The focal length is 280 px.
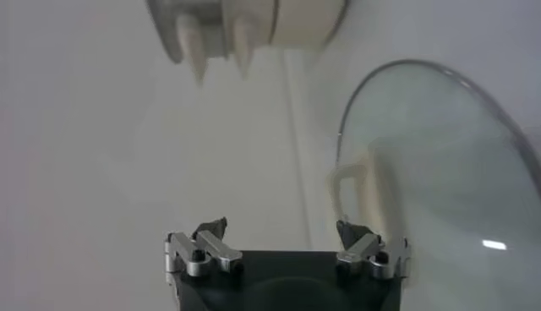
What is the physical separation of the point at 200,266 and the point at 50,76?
675 mm

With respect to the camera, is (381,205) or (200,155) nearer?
(381,205)

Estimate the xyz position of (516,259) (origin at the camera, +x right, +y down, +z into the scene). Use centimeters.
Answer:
(16.8, 7.1, 18.9)

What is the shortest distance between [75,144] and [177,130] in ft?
0.70

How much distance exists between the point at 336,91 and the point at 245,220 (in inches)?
14.49

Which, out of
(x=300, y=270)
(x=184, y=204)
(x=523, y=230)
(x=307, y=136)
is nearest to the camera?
(x=300, y=270)

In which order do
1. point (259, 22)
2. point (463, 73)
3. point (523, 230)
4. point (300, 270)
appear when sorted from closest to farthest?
point (300, 270)
point (523, 230)
point (463, 73)
point (259, 22)

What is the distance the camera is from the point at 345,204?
428 millimetres

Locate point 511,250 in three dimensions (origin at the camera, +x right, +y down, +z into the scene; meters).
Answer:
(0.166, 0.065, 0.191)

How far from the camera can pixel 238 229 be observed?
24.96 inches

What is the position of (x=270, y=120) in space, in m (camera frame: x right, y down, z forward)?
(-0.002, -0.087, 0.671)

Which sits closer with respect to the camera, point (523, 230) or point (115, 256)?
point (523, 230)

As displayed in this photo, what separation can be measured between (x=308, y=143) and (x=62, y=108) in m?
0.53

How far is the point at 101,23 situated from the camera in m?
0.62

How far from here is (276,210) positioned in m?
0.65

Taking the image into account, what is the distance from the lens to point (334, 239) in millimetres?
497

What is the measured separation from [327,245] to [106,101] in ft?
1.84

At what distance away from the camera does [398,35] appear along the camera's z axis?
26.2 centimetres

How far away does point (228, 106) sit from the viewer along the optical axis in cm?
65.5

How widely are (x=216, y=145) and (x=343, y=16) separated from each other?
39.4 centimetres

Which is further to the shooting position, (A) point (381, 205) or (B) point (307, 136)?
(B) point (307, 136)

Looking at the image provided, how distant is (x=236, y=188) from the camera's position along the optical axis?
2.105 ft

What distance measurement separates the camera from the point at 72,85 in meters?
0.60
